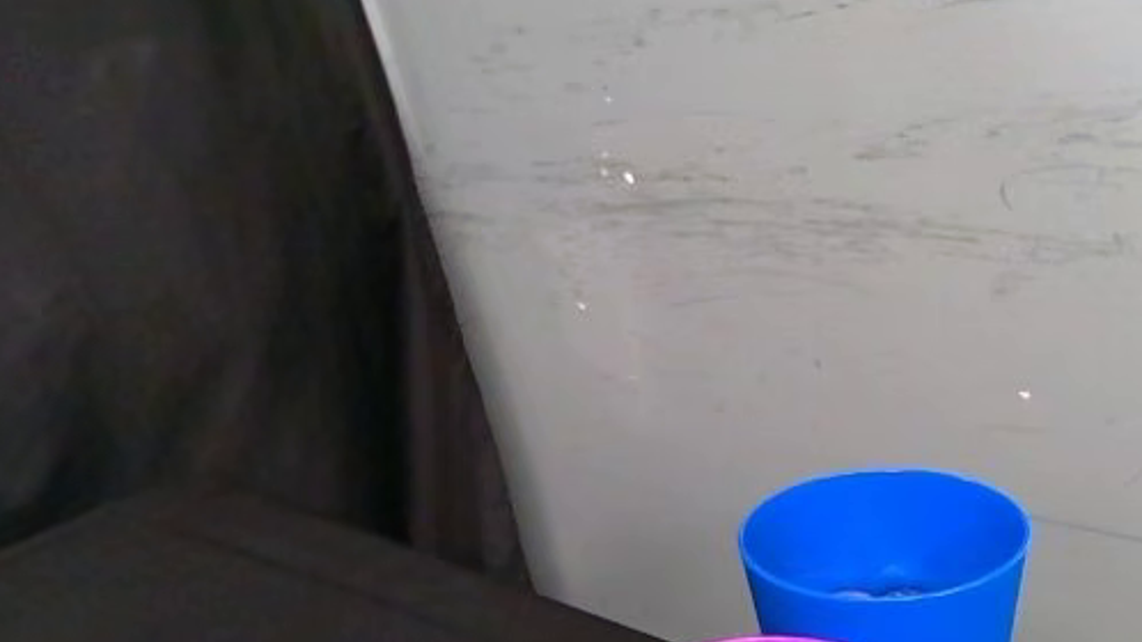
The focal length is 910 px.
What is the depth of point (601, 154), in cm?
72.5
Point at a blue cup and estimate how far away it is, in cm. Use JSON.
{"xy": [897, 565], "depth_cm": 23.4}
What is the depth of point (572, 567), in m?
1.012
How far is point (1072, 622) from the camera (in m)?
0.632
